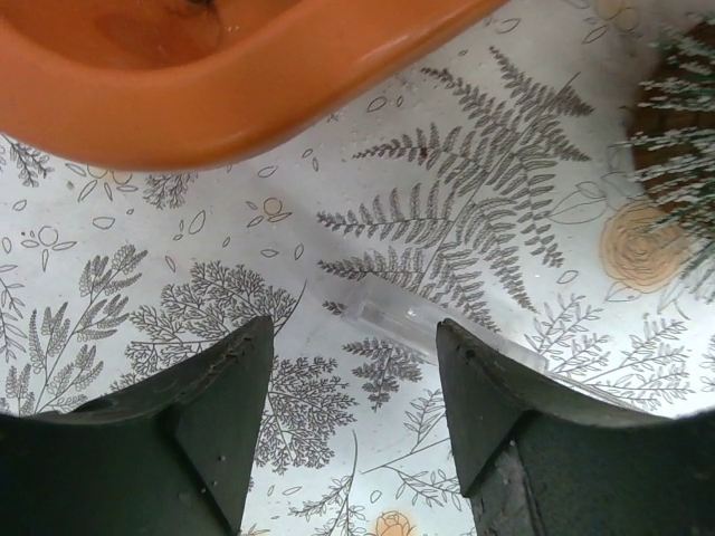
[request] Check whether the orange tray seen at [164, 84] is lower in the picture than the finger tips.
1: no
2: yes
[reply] 1
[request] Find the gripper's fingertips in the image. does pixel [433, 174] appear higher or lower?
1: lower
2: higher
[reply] 2
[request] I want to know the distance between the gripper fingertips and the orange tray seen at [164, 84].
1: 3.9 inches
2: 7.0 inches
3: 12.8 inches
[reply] 1
